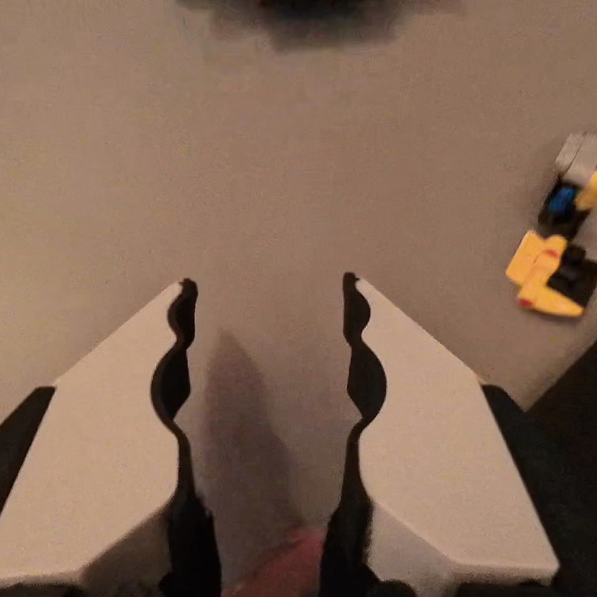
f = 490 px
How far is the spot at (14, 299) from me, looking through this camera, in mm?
167 mm.
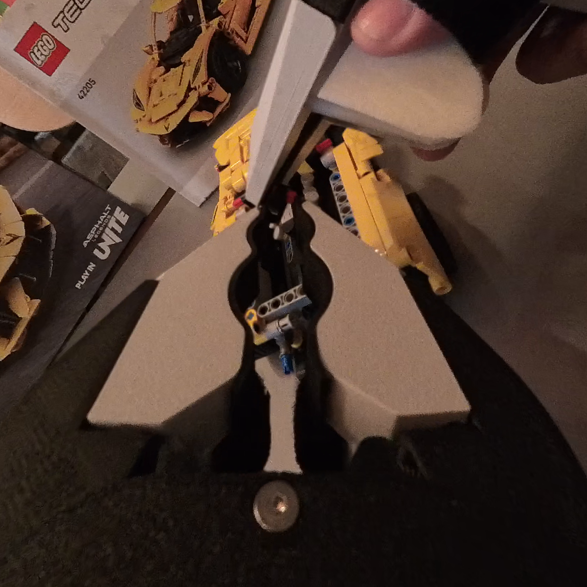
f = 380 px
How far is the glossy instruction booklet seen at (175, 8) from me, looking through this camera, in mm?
268 mm.
